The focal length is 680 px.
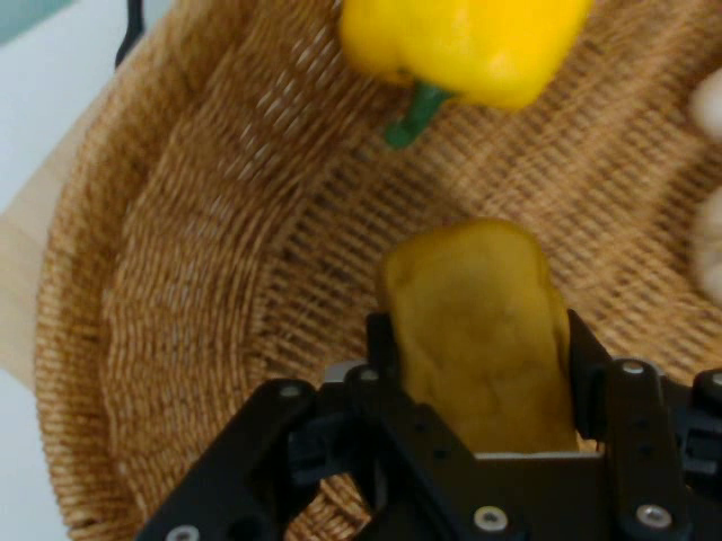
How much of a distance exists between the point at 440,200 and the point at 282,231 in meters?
0.06

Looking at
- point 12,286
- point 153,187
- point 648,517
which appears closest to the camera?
point 648,517

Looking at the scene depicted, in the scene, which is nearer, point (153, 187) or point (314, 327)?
point (153, 187)

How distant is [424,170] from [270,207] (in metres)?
0.06

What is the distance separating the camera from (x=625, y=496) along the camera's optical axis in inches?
3.85

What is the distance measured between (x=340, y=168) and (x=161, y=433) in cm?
11.2

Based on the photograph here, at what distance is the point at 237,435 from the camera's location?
12.5 centimetres

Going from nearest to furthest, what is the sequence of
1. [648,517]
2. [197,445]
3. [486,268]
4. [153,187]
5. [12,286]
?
[648,517] < [486,268] < [153,187] < [197,445] < [12,286]

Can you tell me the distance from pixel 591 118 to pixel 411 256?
0.371 ft

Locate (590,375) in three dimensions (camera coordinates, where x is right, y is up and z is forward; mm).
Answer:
(52, -24, 155)

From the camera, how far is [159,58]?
185 mm

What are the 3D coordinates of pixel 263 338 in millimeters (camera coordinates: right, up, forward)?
(-36, -25, 249)

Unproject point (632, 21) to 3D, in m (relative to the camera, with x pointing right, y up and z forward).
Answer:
(0.101, 0.093, 0.257)

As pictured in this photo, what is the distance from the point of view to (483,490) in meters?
0.10

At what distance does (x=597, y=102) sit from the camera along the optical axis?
0.26m

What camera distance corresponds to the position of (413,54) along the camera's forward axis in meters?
0.20

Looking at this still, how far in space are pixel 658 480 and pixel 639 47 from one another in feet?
0.66

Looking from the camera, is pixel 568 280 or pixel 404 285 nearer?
pixel 404 285

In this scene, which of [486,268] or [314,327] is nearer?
[486,268]

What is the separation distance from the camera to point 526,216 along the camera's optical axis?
0.828 feet

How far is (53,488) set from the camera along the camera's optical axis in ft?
0.59

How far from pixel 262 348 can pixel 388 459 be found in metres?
0.14

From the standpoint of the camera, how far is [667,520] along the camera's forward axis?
9.2cm
